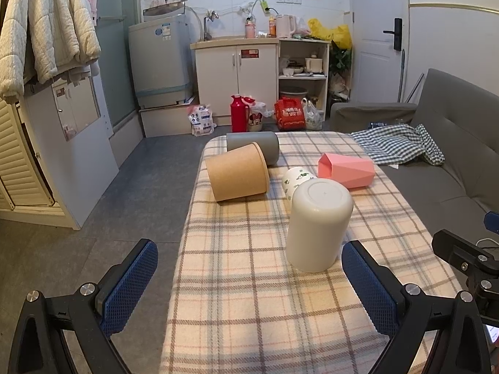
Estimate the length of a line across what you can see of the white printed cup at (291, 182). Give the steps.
Physical size ≈ 5.0 cm
Edges: (283, 191), (306, 169)
Size in pixels = √((306 − 283)² + (191 − 169)²) = 32 px
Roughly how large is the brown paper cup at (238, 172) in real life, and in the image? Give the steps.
Physical size ≈ 9.0 cm
Edges: (209, 181), (266, 165)
Size in pixels = √((266 − 209)² + (181 − 165)²) = 59 px
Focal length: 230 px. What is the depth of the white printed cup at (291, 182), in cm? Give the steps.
Depth = focal length × physical size ÷ size in pixels = 230 × 5.0 ÷ 32 = 35.9 cm
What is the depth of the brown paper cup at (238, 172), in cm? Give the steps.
Depth = focal length × physical size ÷ size in pixels = 230 × 9.0 ÷ 59 = 35.1 cm
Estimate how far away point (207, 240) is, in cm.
31.3
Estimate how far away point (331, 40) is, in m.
1.749
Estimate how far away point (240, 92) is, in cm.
192.5
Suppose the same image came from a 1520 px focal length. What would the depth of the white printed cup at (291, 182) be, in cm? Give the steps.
Depth = focal length × physical size ÷ size in pixels = 1520 × 5.0 ÷ 32 = 237.5 cm
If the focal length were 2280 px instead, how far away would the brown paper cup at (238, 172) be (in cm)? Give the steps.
Depth = focal length × physical size ÷ size in pixels = 2280 × 9.0 ÷ 59 = 347.8 cm
